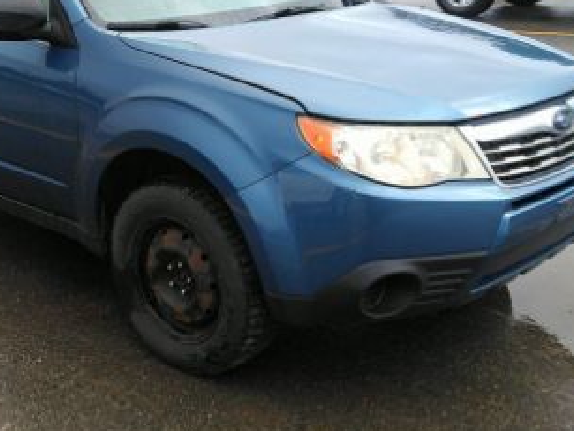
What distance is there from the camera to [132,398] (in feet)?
11.1

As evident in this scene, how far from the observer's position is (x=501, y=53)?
370 cm

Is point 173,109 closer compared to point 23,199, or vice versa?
point 173,109

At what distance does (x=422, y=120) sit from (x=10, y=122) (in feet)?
6.08

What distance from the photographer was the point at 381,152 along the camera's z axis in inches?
117

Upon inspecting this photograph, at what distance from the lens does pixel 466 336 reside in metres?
3.91

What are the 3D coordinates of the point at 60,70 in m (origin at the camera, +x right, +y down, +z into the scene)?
(-0.91, -0.58, 3.64)

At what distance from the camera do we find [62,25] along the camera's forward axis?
3624mm

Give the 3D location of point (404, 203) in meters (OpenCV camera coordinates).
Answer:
(0.36, -0.04, 2.92)

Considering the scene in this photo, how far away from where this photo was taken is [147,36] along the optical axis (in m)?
3.53

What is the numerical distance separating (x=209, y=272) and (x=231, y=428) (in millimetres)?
548

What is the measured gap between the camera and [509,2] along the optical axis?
14.3 metres

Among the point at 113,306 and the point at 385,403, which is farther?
the point at 113,306

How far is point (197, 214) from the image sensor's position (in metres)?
3.24

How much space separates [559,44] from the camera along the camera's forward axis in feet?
35.2

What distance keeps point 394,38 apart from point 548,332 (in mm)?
1356

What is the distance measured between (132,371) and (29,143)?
108 centimetres

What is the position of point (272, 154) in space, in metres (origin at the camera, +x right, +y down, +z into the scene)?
(-0.05, -0.20, 3.01)

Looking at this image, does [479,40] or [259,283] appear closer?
[259,283]

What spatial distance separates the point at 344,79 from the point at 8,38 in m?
1.35

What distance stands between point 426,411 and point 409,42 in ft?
4.62
